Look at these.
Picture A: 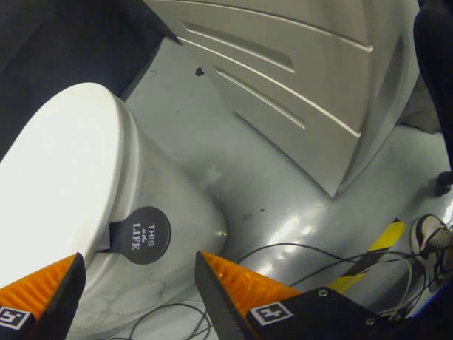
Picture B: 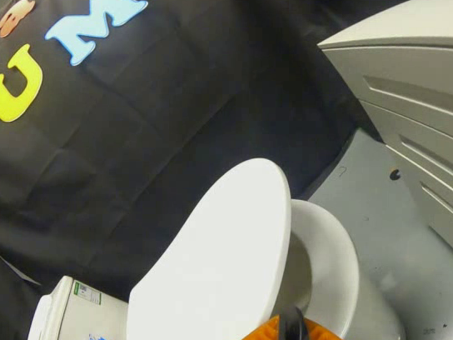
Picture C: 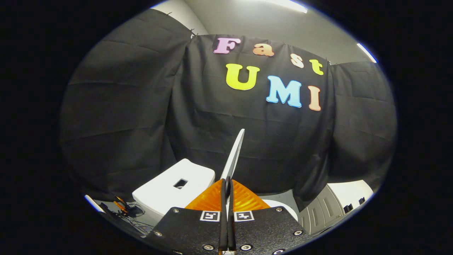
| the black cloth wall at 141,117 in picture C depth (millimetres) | 681 |
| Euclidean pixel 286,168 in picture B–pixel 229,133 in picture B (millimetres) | 300 |
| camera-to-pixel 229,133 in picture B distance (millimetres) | 1019 |
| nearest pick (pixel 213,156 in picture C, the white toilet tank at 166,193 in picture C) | white toilet tank at 166,193 in picture C |
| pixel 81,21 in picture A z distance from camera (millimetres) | 665 |
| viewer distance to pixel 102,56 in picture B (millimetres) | 855 |
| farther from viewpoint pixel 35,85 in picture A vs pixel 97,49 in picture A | pixel 97,49 in picture A |
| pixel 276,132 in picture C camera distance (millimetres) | 999 |
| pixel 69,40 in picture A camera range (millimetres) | 676 |
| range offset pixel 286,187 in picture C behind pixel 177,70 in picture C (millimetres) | 196 |
